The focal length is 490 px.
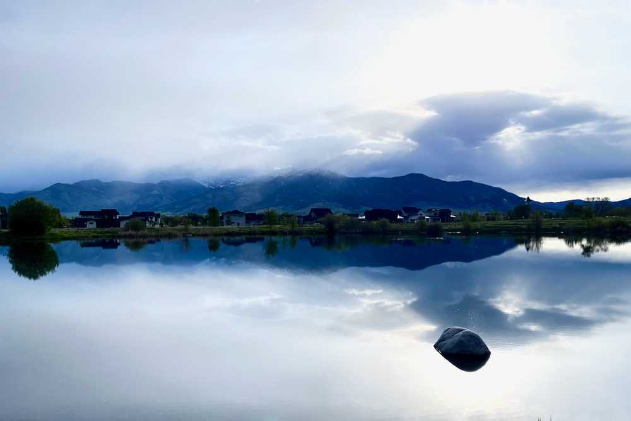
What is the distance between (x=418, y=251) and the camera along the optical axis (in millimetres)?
55844

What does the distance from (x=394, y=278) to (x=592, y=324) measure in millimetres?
15554

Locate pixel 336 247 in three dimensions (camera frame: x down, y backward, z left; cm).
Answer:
(477, -6212, -263)

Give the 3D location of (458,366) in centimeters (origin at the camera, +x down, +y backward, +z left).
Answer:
(477, -1487, -438)

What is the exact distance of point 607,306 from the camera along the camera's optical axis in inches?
945

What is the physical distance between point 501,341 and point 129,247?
58096 millimetres

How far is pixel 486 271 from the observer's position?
3756cm

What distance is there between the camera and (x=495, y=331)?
61.8 ft

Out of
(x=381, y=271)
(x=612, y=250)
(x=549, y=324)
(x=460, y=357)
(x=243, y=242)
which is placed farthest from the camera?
(x=243, y=242)

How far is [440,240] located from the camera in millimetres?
75000

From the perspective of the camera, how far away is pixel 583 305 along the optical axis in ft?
80.0

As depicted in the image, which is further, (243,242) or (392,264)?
(243,242)

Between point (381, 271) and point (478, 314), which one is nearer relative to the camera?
point (478, 314)

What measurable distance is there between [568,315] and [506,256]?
94.3ft

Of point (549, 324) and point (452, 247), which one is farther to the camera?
point (452, 247)

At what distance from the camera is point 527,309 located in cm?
2311

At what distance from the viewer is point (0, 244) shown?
7088 centimetres

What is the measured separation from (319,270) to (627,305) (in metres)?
21.7

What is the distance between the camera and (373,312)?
22891 millimetres

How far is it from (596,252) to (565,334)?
41297mm

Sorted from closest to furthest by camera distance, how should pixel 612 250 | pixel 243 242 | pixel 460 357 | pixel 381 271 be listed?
pixel 460 357
pixel 381 271
pixel 612 250
pixel 243 242

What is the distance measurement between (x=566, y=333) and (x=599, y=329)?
173 cm

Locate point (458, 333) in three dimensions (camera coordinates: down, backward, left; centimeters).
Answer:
(416, -1642, -484)
